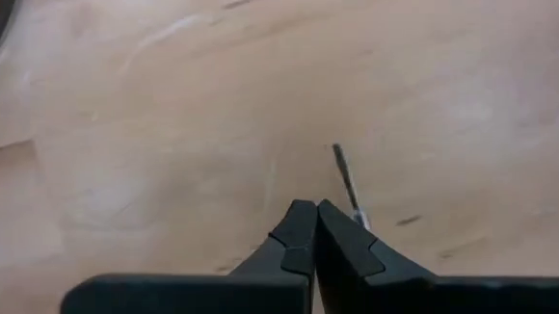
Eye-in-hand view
Q: the depth at point (223, 69), in m? Round it.
A: 0.10
Q: Using depth, how far is point (115, 164) from point (519, 120), in m? Round it.
A: 0.13
Q: Camera-to-point (519, 120) range, in m? Round it.
A: 0.10
Q: Let me know the depth of point (393, 31). Measure in m. Round it.
A: 0.10
